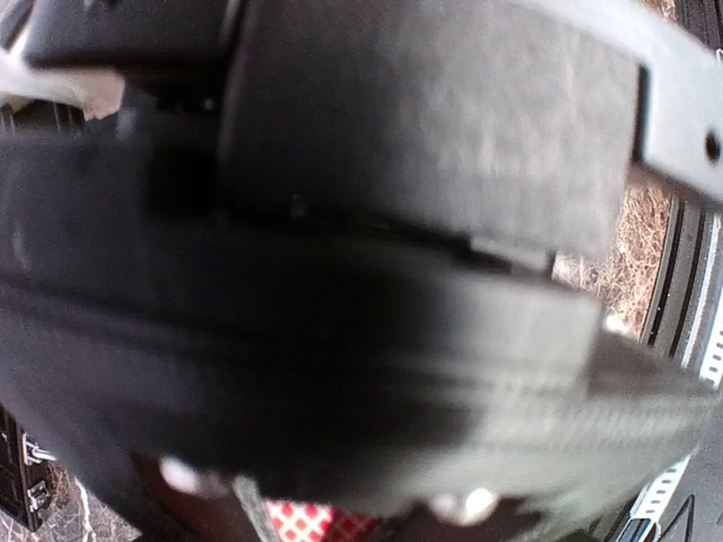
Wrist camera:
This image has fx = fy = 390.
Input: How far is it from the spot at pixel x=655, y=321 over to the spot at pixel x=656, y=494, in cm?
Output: roughly 17 cm
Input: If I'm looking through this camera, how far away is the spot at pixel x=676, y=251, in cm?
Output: I'd estimate 23 cm.
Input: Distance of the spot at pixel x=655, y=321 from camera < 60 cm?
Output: Yes
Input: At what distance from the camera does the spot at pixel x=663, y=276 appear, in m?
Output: The depth is 0.23 m.
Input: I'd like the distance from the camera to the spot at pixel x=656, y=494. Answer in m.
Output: Around 0.23 m.
